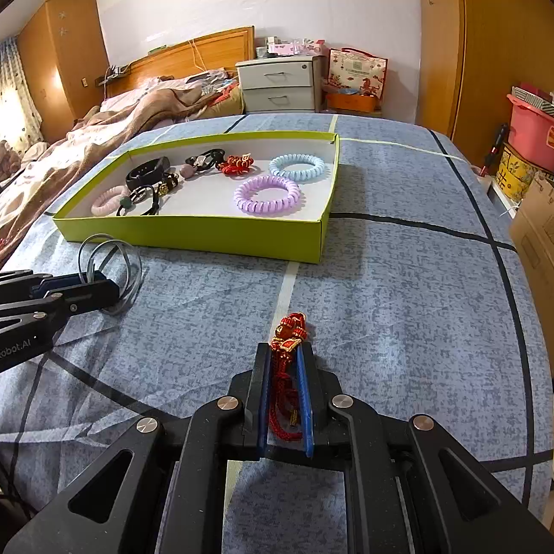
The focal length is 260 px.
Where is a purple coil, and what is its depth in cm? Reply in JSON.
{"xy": [244, 191], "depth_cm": 20.8}
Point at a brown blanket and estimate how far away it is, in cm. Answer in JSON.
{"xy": [97, 135], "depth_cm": 85.4}
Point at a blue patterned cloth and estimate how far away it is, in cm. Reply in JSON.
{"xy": [416, 304], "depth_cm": 13.6}
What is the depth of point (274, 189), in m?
0.215
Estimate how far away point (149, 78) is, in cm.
136.7
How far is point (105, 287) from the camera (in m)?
0.142
